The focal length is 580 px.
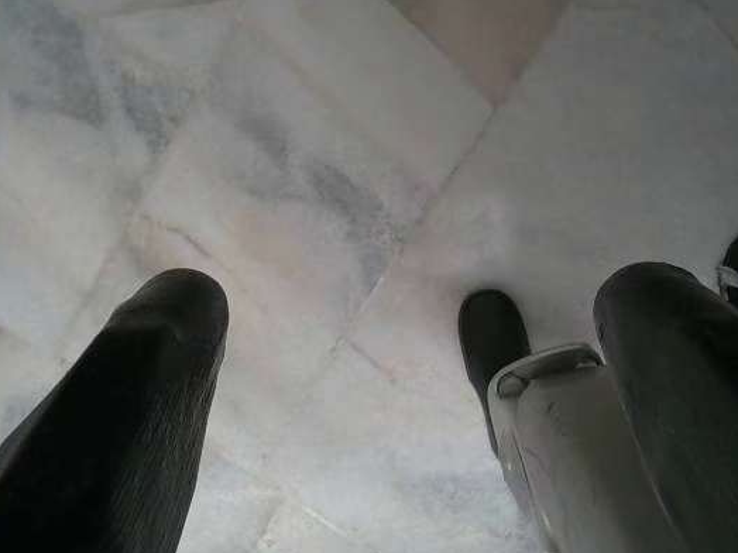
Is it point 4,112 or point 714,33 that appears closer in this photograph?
point 714,33

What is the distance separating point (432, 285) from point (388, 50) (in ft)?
0.798

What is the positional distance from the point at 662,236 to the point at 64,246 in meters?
0.631

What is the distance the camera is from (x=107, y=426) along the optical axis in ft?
0.205

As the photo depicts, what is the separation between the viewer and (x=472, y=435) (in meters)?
0.604

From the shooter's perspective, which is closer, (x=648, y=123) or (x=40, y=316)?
(x=648, y=123)

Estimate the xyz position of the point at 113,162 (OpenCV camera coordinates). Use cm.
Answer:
(-27.5, -12.2, 61.8)

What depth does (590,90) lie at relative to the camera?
1.846 ft

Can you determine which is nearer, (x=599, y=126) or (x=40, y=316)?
(x=599, y=126)

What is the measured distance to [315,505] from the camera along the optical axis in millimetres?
628

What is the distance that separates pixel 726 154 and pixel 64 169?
685 mm

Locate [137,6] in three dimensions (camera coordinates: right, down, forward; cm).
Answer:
(-24.3, -28.4, 59.9)

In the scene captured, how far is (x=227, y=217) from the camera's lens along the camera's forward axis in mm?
610

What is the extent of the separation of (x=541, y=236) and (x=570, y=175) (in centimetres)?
6.7

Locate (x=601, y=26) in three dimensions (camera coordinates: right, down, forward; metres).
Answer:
(0.229, -0.246, 0.557)

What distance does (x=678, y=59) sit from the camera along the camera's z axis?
55.3 centimetres

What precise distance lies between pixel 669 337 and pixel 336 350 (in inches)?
21.27

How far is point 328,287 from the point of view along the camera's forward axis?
0.605 metres

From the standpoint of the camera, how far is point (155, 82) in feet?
1.984

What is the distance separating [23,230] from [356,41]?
1.370 feet

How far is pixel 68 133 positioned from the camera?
24.42 inches
